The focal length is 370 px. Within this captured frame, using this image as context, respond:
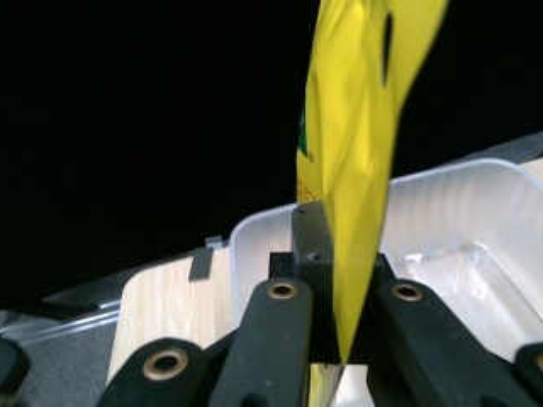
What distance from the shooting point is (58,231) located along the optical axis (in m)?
0.952

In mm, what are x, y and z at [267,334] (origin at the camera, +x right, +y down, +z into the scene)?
(-1, 22, 60)

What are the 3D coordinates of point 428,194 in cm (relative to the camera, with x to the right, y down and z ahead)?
(13.1, -0.8, 30.2)

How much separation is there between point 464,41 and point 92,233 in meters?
1.066

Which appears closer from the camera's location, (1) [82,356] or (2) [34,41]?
(2) [34,41]

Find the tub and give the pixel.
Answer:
(511,223)

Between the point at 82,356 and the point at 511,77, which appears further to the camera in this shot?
the point at 82,356

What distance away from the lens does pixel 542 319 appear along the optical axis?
10.78 inches

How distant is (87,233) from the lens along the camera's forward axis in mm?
973

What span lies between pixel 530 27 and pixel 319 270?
1153mm

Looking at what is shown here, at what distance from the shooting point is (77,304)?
1.230 m

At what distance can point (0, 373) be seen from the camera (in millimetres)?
273

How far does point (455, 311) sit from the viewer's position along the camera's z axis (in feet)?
0.975

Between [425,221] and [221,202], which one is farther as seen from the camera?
[221,202]

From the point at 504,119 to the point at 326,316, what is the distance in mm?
1232

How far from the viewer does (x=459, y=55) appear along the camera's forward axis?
0.916 metres

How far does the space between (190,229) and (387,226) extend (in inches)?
31.23

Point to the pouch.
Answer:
(352, 161)

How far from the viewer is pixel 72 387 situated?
1.030m
